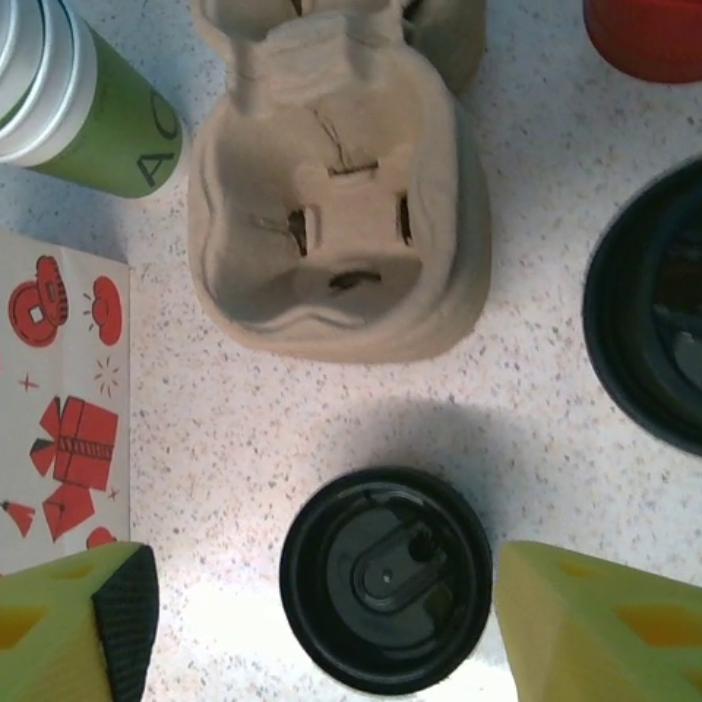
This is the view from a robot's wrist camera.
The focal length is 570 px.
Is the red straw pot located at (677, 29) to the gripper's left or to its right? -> right
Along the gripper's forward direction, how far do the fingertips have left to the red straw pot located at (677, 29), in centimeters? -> 18.8 cm
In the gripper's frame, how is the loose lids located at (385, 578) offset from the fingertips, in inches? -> 1.2 in to the right / 5.0 in down / 4.5 in forward
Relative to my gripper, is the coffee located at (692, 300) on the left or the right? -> right
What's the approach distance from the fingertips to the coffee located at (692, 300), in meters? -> 0.072 m
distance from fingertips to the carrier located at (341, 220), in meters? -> 0.173 m
